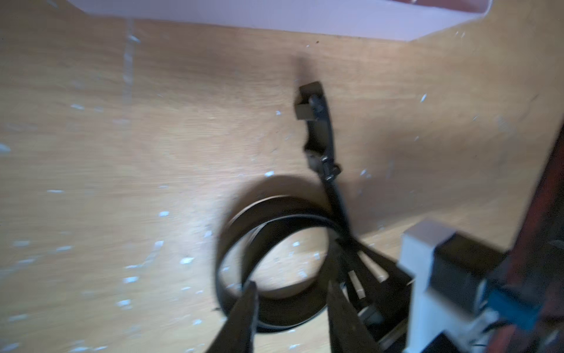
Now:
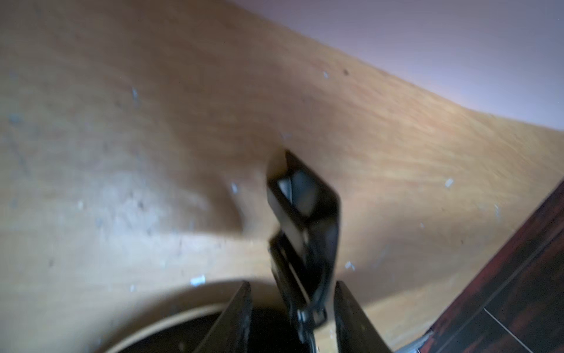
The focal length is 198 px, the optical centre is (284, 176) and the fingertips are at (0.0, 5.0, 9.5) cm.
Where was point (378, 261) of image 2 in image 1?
[389, 171]
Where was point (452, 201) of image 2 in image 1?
[437, 114]
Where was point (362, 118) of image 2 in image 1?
[334, 63]
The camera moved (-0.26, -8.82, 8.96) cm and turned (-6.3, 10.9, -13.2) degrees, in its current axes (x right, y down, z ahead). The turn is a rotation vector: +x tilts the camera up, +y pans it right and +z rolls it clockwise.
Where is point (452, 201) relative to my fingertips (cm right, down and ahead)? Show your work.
Match in image 1: (437, 114)
Lens distortion: small, but non-square pixels can throw off triangulation
Estimated depth ~ 21.0 cm
Right of the camera ~ 18.0 cm
Down from the camera ~ 2.5 cm
From the fingertips = (right, down, depth) - fingertips = (18.0, 2.5, 21.0) - (0.0, 5.0, 9.5) = (18.0, -2.5, 11.5) cm
If I closed now, would that point be between the fingertips? no
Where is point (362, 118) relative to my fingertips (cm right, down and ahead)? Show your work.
Match in image 1: (334, 63)
Lens distortion: small, but non-square pixels can throw off triangulation
Estimated depth ~ 10.3 cm
Right of the camera ~ 4.1 cm
Down from the camera ~ -2.8 cm
From the fingertips = (right, down, depth) - fingertips = (4.1, -2.8, 10.3) - (0.0, 5.0, 9.5) = (4.1, -7.8, 0.8) cm
If I closed now, would that point be between the fingertips? no
